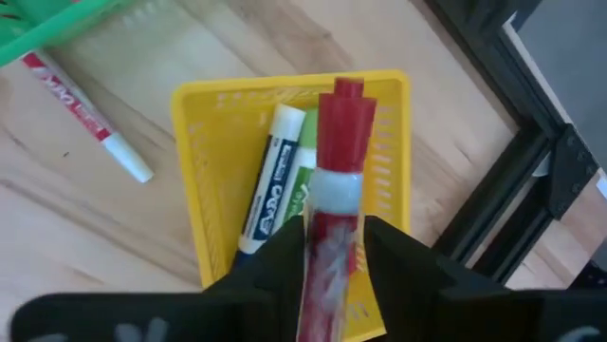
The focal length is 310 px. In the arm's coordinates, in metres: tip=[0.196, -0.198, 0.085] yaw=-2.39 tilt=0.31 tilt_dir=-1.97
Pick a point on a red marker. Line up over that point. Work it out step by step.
Red marker: pixel (334, 199)
Where the gripper would land: (334, 225)
Error right in the image ≈ -0.007 m
Error up in the image ≈ 0.016 m
Image right, in the arm's axes = (cos(yaw), sin(yaw)) = (cos(-2.39), sin(-2.39)) = (-0.731, -0.683)
Image up, in the arm's axes = (-sin(yaw), cos(yaw)) = (0.683, -0.731)
Move = error right × image right + error up × image up = -0.007 × (-0.731, -0.683) + 0.016 × (0.683, -0.731) = (0.016, -0.007) m
Target = tip + move = (0.196, -0.198) + (0.016, -0.007) = (0.212, -0.205) m
Distance to move = √(0.016² + (-0.007)²) = 0.017 m
Lined up before the move (within 0.02 m)? 0.017 < 0.02, so yes
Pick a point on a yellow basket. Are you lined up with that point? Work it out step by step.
Yellow basket: pixel (205, 133)
Where the gripper would land: (334, 225)
Error right in the image ≈ -0.044 m
Error up in the image ≈ 0.025 m
Image right, in the arm's axes = (cos(yaw), sin(yaw)) = (cos(-2.39), sin(-2.39)) = (-0.731, -0.683)
Image up, in the arm's axes = (-sin(yaw), cos(yaw)) = (0.683, -0.731)
Move = error right × image right + error up × image up = -0.044 × (-0.731, -0.683) + 0.025 × (0.683, -0.731) = (0.049, 0.012) m
Target = tip + move = (0.196, -0.198) + (0.049, 0.012) = (0.245, -0.186) m
Distance to move = √(0.049² + 0.012²) = 0.050 m
Lined up (within 0.02 m)? 0.050 ≥ 0.02, so no
